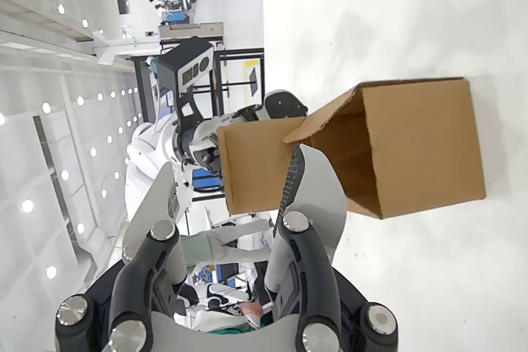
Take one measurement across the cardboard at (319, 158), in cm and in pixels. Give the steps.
Real size: about 18.8 cm
Edge pixels: (222, 173), (476, 134)
Apparent size = sqrt((476 - 222)^2 + (173 - 134)^2) = 257 px
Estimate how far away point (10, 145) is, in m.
4.323
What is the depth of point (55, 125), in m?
5.079
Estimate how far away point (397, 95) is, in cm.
15.3
